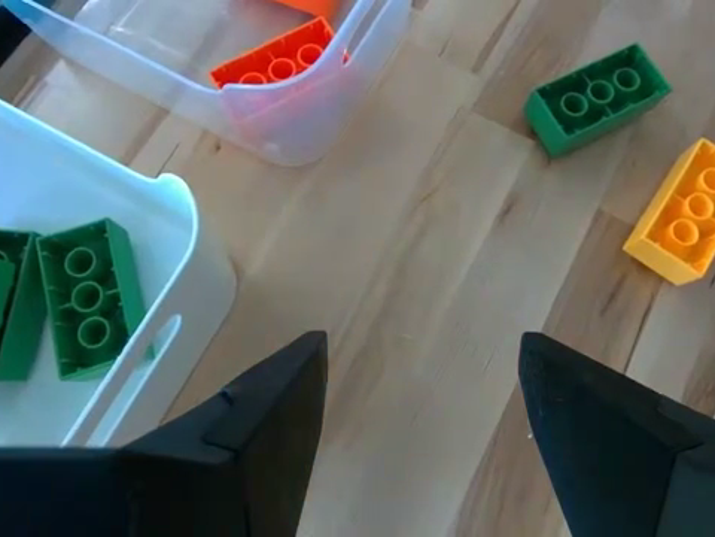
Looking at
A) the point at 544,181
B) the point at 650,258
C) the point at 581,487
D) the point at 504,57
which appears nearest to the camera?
the point at 581,487

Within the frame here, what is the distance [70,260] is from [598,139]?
0.868ft

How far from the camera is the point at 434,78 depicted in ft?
0.866

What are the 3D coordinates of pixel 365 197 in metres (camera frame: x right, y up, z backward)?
(0.004, 0.036, -0.248)

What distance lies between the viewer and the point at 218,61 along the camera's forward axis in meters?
0.272

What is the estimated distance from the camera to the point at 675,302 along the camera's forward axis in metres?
0.226

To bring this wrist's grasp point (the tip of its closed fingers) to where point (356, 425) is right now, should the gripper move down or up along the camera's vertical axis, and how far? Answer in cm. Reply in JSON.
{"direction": "down", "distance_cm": 5.1}

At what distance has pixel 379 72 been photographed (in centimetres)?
26.7

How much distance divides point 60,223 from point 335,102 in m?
0.150

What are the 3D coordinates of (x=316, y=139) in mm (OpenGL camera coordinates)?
(-19, 61, -232)

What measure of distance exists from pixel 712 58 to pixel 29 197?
14.79 inches

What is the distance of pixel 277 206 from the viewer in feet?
0.817

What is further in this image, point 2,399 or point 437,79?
point 437,79

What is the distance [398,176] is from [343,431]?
0.128 meters

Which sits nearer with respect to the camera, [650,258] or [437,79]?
[650,258]

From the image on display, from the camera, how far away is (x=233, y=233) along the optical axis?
247 millimetres

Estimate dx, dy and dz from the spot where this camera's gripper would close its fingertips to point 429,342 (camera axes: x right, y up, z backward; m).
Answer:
(0.017, -0.015, -0.119)

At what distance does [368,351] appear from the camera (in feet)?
0.747

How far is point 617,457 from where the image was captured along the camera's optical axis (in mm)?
68

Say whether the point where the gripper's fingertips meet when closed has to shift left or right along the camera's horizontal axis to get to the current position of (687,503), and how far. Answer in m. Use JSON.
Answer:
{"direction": "right", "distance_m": 0.022}

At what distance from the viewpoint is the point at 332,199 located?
0.815ft

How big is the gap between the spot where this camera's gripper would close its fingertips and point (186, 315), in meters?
0.110

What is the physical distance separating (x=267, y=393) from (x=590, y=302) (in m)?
0.200

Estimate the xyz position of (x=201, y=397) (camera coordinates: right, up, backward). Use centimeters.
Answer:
(-7.1, -5.9, -22.6)

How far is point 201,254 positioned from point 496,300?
0.137m

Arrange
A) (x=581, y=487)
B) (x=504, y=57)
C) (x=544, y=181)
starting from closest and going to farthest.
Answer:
(x=581, y=487) < (x=544, y=181) < (x=504, y=57)

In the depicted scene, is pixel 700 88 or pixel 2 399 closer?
pixel 2 399
